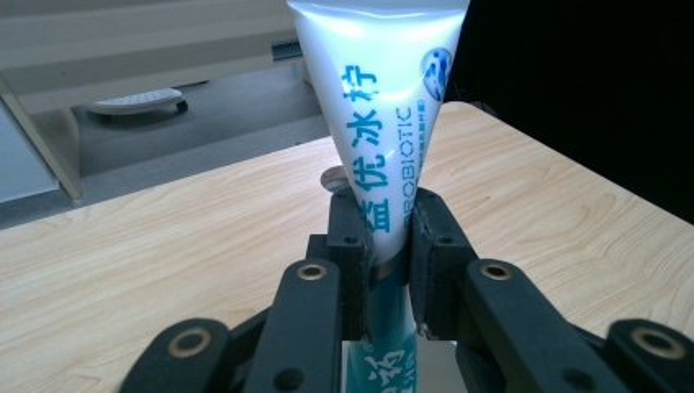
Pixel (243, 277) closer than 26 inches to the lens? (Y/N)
Y

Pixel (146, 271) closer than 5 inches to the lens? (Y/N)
N

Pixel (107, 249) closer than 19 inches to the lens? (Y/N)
Y

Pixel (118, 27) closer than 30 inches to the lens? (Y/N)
N

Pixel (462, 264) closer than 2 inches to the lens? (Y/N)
N

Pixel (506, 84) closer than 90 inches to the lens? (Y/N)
Y

